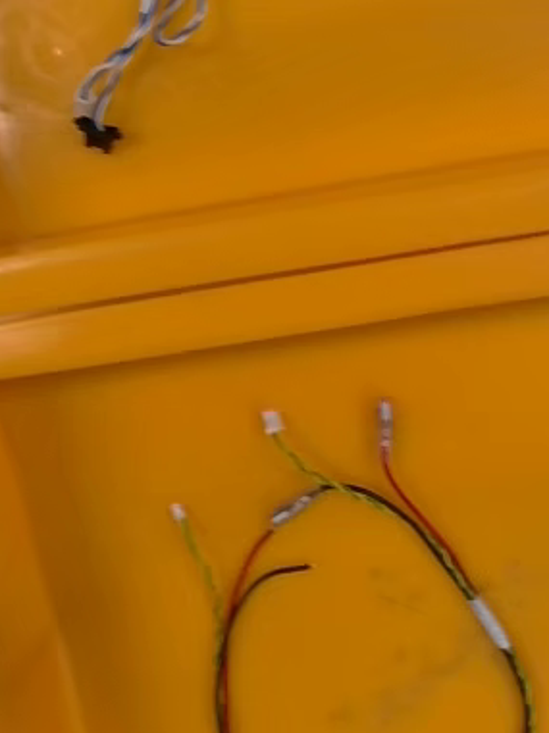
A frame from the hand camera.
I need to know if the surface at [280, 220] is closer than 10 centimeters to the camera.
No.
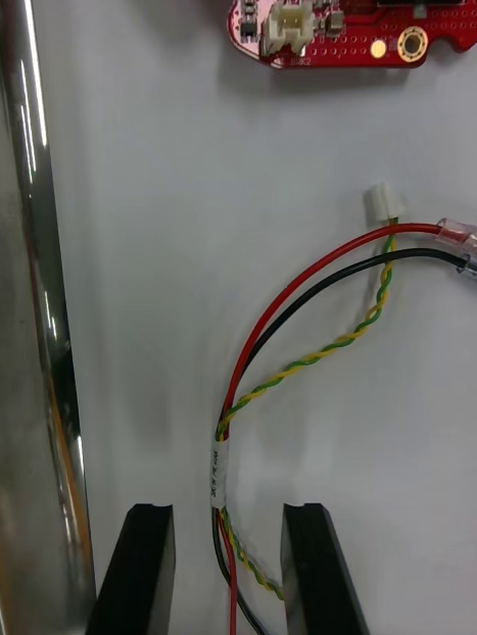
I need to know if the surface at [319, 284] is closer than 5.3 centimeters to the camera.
No.
